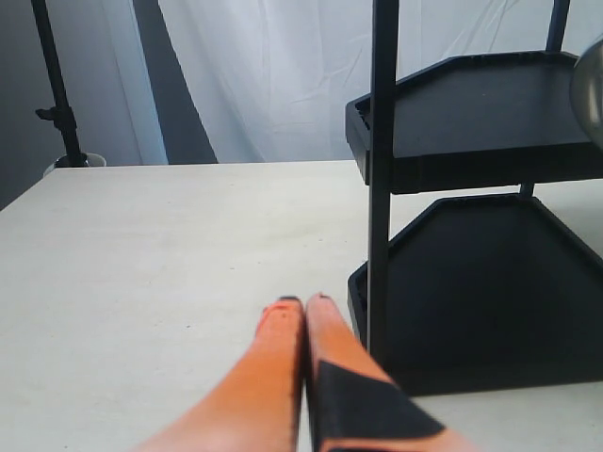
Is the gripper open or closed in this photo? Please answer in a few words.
Closed, or very nearly so
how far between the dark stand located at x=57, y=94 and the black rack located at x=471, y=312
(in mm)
716 mm
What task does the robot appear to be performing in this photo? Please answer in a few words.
Unclear; possibly approaching a black rack
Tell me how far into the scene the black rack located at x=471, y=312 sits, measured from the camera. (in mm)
389 mm
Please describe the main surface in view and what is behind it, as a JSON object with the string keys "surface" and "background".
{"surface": "pale, flat tabletop", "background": "white sheet-like backdrop with a dark grey area at the left"}
